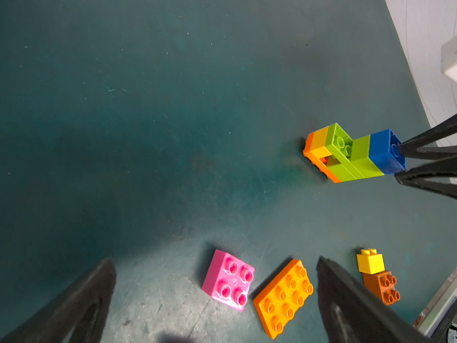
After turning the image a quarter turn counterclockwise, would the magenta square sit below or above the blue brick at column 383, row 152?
Below.
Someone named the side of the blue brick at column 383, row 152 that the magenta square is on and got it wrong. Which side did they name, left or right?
Right.
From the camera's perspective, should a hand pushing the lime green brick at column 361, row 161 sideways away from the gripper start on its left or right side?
Left.
